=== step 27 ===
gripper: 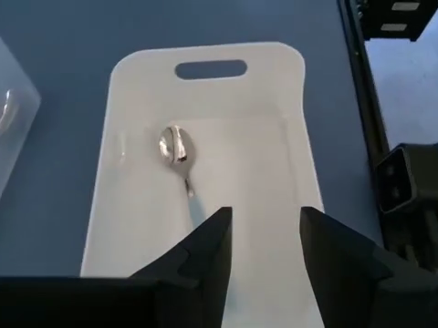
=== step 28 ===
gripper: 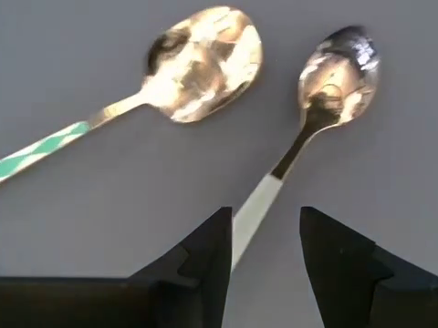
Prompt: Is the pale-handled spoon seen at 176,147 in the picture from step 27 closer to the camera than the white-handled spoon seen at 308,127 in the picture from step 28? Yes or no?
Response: no

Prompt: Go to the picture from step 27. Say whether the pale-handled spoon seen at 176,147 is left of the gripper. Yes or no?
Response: yes

